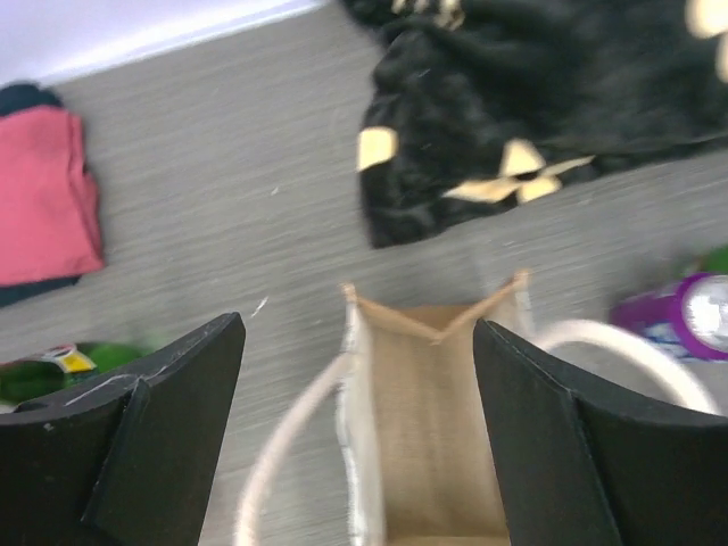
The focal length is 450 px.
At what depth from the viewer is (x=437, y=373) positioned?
0.417m

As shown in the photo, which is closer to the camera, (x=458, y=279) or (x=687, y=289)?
(x=687, y=289)

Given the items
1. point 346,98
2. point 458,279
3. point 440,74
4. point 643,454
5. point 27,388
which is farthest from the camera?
point 346,98

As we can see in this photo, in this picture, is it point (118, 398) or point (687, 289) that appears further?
point (687, 289)

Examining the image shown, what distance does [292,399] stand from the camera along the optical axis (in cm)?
42.6

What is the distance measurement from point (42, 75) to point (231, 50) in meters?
0.231

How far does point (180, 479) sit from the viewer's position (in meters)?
0.100

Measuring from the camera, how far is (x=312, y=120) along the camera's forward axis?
485 mm

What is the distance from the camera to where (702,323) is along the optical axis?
302 millimetres

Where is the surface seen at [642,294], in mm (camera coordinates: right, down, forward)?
(240, 16, 381)

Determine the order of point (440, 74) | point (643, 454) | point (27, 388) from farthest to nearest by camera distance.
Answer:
point (440, 74)
point (27, 388)
point (643, 454)

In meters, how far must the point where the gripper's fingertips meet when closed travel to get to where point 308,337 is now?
0.295

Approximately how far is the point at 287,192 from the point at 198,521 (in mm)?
389

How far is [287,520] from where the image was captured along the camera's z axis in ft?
1.326

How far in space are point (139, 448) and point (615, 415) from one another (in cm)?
8.2

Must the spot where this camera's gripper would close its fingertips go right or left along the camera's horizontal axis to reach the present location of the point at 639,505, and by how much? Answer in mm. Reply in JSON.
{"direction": "right", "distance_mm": 42}

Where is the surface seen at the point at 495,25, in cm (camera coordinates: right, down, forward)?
(10.8, -20.6, 36.4)

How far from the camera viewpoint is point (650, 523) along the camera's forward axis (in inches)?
2.50

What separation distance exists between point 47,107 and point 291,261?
1.043 ft

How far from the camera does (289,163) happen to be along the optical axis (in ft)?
1.563

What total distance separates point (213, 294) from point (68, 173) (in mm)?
193

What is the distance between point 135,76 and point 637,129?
53.0cm

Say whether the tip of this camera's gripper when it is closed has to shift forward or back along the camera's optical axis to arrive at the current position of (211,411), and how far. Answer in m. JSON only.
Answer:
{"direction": "back", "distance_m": 0.030}

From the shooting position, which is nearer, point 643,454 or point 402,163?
point 643,454

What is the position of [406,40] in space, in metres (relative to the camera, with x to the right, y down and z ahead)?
(0.040, -0.224, 0.423)

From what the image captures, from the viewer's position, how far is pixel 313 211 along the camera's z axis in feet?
1.520

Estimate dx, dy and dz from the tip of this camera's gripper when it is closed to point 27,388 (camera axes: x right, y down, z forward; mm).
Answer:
(-225, 60, 147)
